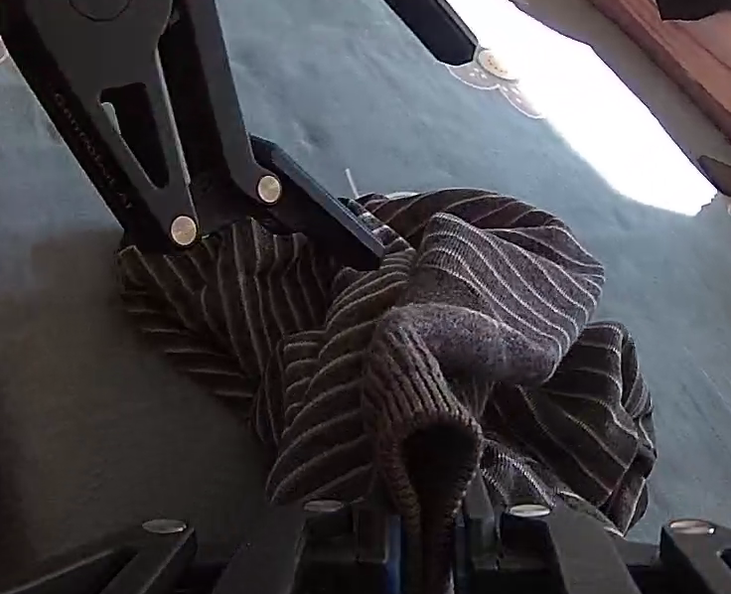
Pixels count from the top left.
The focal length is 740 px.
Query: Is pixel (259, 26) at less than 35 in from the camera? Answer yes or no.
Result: Yes.
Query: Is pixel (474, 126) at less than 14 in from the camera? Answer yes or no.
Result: No.
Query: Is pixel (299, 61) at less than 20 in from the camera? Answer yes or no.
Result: No.
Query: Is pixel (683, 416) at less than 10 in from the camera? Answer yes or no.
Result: No.
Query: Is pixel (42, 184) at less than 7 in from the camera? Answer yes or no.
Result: No.
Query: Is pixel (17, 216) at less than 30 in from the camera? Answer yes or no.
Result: Yes.
